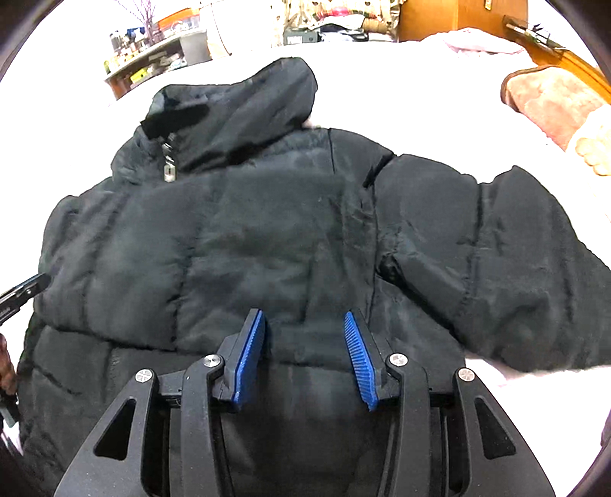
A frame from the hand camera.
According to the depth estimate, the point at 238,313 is 11.5 cm from the camera.
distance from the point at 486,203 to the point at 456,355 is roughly 11.1 cm
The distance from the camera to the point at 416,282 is 12.0 cm.
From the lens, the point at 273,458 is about 7.9 cm away.
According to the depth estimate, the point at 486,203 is 13.3 cm from the camera.
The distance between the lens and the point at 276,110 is 19.0 cm.
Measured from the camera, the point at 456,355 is 10.4 cm away.
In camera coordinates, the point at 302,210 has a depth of 14.2 cm.
